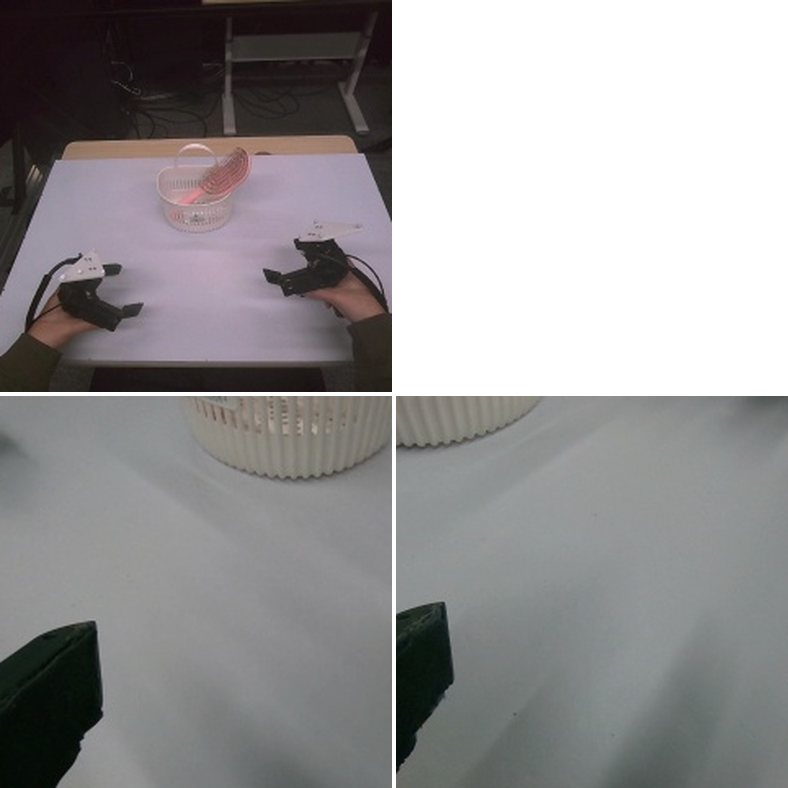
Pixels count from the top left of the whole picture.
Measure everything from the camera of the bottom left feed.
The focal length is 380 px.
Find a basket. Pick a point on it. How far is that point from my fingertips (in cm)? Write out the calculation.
Where the fingertips would meet: pixel (276, 627), depth ~ 11.2 cm
Basket: pixel (293, 431), depth ~ 20.6 cm
Ahead = object depth - fingertip depth = 20.6 - 11.2 = 9.4 cm
Right of the fingertips ~ 1.7 cm
Down from the fingertips ~ -10.1 cm
Straight-line distance = sqrt(ahead**2 + right**2 + down**2) = sqrt(9.4**2 + 1.7**2 + (-10.1)**2) = 13.9 cm
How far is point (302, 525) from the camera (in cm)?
21.4
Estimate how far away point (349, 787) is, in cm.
13.5
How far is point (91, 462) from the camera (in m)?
0.278
